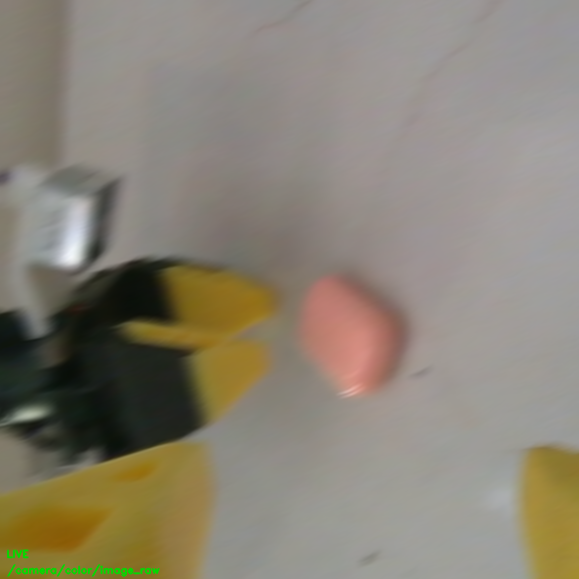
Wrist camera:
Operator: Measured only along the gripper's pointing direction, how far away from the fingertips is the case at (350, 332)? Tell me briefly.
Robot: I'd say 15.8 cm.
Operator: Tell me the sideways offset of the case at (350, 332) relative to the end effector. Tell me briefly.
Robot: About 0.6 cm left.
